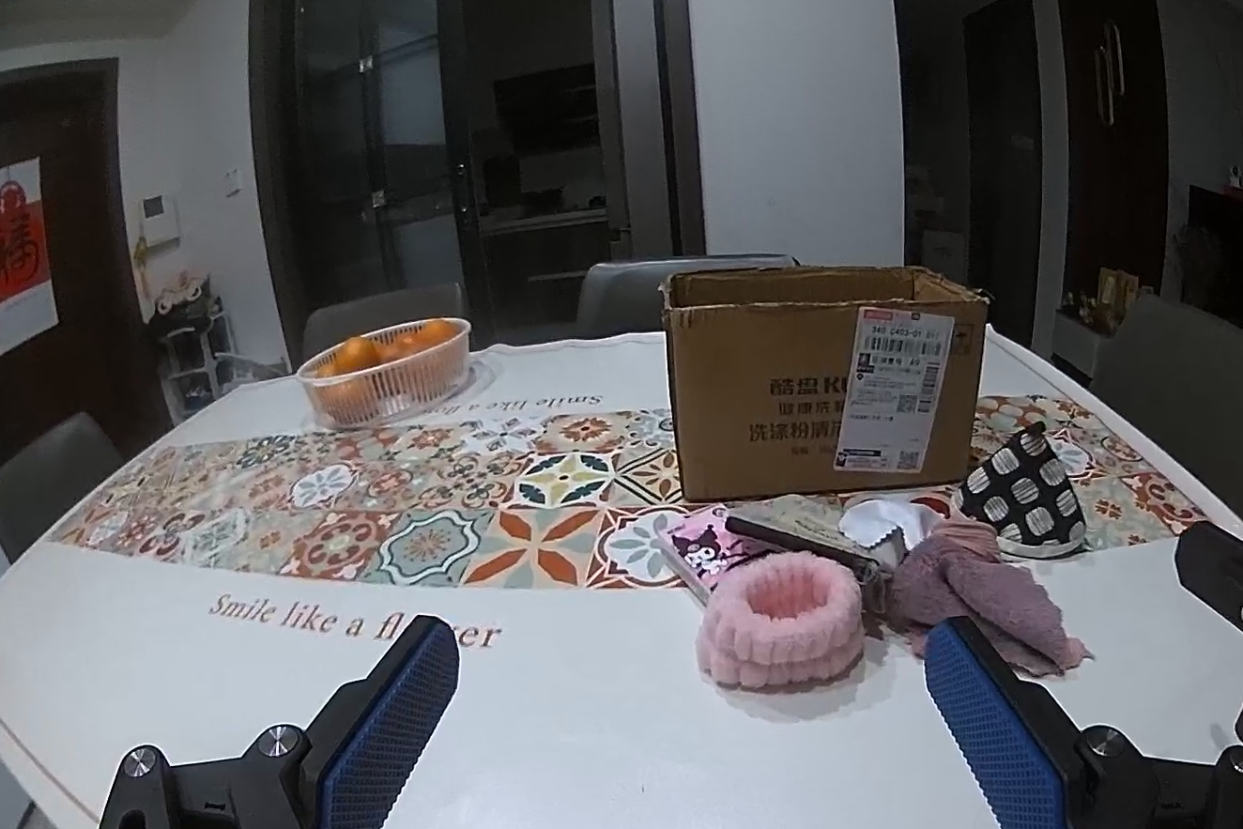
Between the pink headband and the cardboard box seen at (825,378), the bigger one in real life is the cardboard box.
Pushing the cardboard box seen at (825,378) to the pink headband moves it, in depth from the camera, closer
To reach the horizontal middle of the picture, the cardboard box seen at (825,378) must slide left.
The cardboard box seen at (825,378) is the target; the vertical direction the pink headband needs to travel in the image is up.
